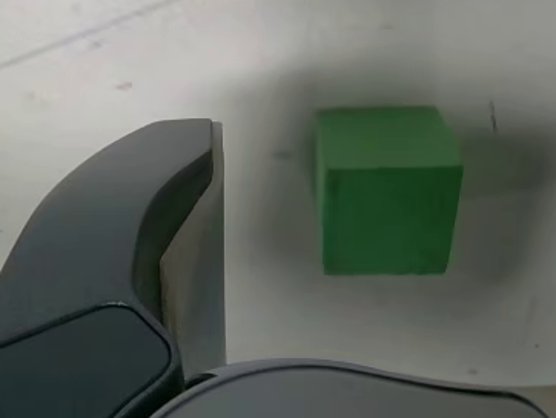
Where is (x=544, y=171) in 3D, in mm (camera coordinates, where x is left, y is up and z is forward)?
(-93, 13, 224)

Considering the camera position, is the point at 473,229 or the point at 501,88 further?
the point at 473,229

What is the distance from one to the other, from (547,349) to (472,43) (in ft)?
0.48

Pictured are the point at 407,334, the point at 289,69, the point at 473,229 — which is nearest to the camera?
the point at 289,69

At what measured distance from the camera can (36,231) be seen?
0.09 m

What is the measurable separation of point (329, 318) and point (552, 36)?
137mm

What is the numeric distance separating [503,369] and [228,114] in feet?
0.56

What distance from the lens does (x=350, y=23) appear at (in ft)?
0.63

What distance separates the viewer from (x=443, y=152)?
0.18 m

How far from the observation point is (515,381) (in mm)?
284

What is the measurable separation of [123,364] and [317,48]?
0.15m

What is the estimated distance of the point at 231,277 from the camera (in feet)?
0.82

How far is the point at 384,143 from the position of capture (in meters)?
0.19

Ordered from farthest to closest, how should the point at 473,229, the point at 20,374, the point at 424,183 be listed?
the point at 473,229 > the point at 424,183 > the point at 20,374

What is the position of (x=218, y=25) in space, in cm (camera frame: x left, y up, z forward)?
(1.9, 5.9, 19.2)

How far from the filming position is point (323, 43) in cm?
19.6

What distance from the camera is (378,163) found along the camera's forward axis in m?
0.18

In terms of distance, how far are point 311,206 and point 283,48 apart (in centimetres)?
6.3

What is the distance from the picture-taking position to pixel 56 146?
0.21 m

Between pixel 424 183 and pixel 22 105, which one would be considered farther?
pixel 22 105

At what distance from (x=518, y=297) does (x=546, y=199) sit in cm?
4.7

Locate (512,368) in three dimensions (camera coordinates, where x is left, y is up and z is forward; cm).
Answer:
(-10.2, -7.0, 28.0)

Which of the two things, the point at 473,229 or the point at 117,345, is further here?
the point at 473,229
